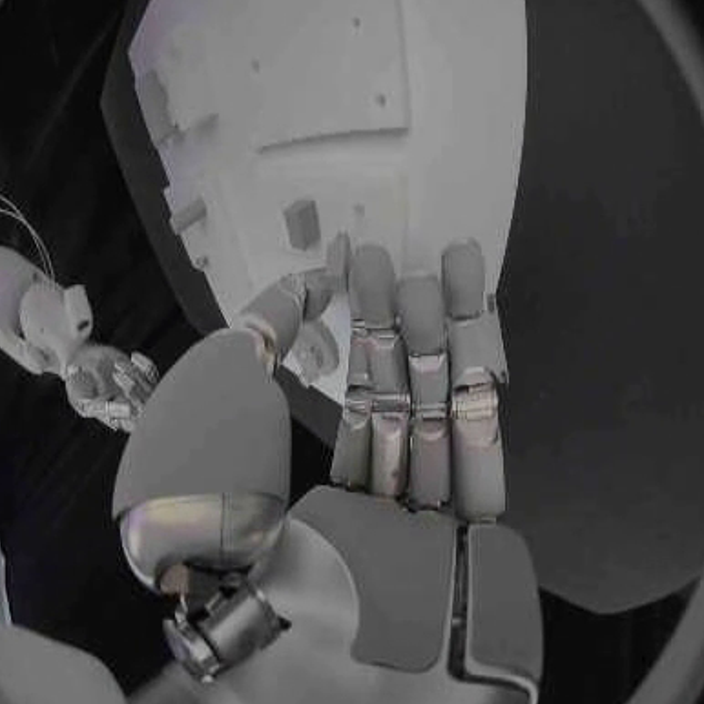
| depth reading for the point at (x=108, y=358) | 22.8 cm |
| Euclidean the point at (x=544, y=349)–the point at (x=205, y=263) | 34.7 cm |
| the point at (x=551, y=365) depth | 12.9 cm |
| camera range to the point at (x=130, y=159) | 30.1 cm |
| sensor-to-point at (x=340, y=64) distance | 8.8 cm |
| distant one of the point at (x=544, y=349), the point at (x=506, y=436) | The point at (x=506, y=436) |
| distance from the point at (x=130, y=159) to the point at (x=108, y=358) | 32.9 cm |
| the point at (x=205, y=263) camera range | 27.7 cm |
